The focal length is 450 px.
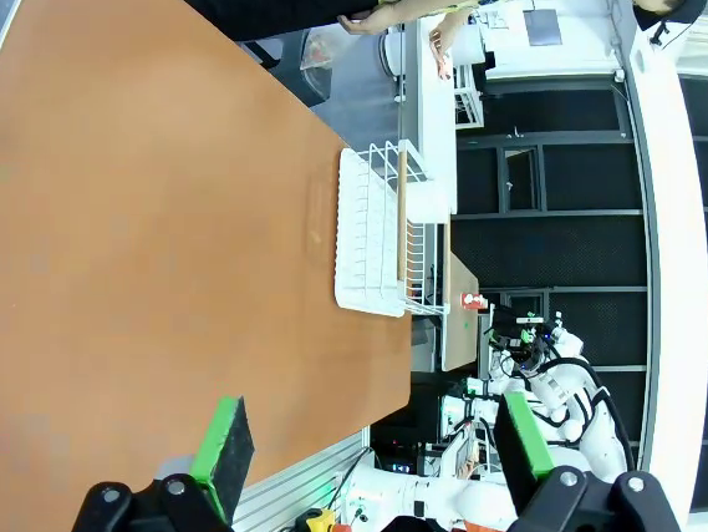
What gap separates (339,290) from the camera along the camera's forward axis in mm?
837

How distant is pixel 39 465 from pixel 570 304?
16.298 feet

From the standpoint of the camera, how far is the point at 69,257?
0.334 metres

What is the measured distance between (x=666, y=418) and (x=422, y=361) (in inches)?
115.16

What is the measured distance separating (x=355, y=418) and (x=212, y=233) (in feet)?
1.792

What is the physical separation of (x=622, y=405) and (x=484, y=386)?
2350 millimetres

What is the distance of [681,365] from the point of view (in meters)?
3.691

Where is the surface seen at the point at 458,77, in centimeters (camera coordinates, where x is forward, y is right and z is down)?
(384.7, 95.0, -173.6)

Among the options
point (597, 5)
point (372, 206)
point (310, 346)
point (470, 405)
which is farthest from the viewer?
point (597, 5)

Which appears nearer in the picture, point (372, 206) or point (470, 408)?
point (372, 206)

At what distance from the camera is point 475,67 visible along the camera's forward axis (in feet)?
12.893

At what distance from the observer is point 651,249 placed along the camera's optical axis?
13.328 ft

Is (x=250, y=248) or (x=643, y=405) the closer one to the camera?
(x=250, y=248)

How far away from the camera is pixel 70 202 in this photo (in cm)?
33.5

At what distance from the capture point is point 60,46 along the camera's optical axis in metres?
0.307

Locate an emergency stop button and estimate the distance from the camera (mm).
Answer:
[314, 523], 816 mm

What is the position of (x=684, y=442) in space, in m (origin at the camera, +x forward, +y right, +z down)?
(3.545, 3.442, 1.817)

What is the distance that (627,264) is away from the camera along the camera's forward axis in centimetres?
425.0
